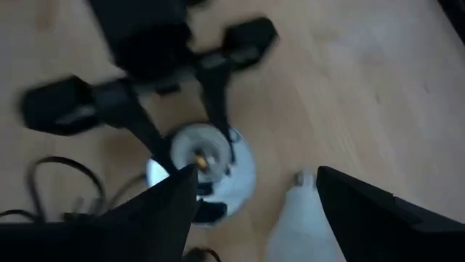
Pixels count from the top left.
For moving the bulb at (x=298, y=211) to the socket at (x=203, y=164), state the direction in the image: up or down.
Up.
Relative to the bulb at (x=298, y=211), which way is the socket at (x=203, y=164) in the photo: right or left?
Left.
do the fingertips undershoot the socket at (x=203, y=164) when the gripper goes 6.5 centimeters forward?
Yes.
